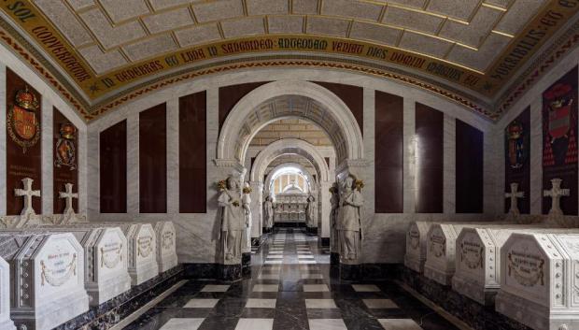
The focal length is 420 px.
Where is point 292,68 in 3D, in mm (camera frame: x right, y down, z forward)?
(68, -1991, 8688)

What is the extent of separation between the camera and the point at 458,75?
805 cm

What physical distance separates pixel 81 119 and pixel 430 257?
695 cm

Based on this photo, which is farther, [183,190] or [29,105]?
[183,190]

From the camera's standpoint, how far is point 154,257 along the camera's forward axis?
696 centimetres

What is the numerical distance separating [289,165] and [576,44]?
54.2ft

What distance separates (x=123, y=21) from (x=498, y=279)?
20.9 ft

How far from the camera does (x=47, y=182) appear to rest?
23.2ft

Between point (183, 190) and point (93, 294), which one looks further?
point (183, 190)

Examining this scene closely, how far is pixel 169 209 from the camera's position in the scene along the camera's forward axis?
8.48m

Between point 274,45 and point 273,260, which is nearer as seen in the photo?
point 274,45

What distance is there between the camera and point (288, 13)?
23.0 ft

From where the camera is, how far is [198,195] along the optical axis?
8.52 metres

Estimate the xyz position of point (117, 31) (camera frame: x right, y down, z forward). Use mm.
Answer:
(-2796, -2167, 6812)

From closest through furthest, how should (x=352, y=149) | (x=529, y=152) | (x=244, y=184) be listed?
(x=529, y=152)
(x=352, y=149)
(x=244, y=184)

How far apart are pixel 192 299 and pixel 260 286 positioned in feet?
4.69

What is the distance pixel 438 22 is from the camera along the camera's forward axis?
676 cm

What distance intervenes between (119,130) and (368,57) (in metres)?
5.25

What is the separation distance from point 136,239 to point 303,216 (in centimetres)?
2173

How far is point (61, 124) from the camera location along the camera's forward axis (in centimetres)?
753

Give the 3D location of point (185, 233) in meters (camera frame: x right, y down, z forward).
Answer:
(-2.09, 1.37, 8.43)

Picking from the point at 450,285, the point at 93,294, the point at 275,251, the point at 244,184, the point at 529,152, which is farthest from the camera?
the point at 275,251

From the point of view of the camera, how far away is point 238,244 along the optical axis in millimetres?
8344
